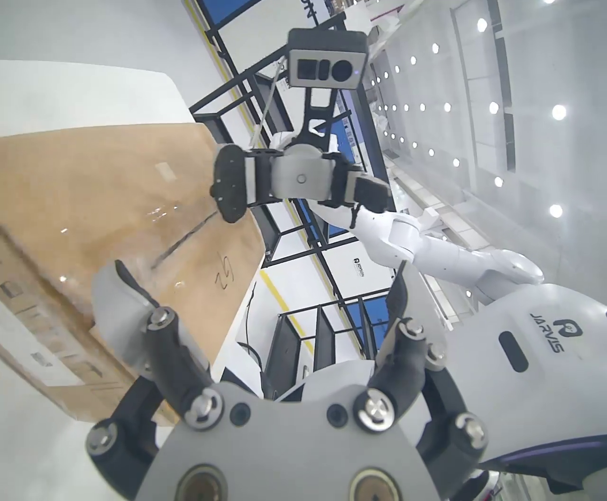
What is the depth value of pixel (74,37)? 3.2 feet
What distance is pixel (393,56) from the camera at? 15.2 feet
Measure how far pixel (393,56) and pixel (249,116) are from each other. 13.4 feet
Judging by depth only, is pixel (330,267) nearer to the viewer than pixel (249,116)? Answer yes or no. no
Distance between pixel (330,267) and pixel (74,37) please 11.3 feet
